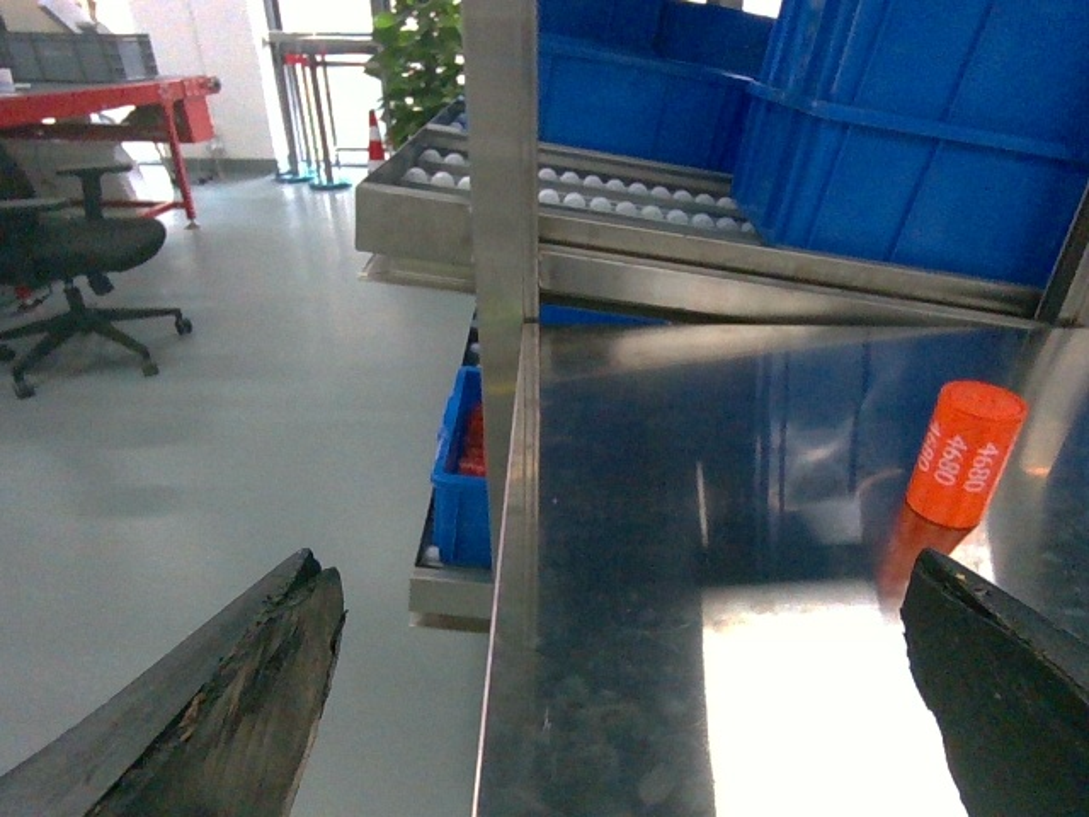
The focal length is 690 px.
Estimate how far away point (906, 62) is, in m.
0.707
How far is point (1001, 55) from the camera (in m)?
0.699
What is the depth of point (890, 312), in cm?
75.4
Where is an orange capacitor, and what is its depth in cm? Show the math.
Pixel: (977, 421)
Edge pixels: (932, 522), (992, 384)
Apparent size = √((992 - 932)² + (522 - 384)²) = 150 px
True size ≈ 9.4 cm
Distance = focal length × true size / apparent size = 690 × 9.4 / 150 = 43.2 cm
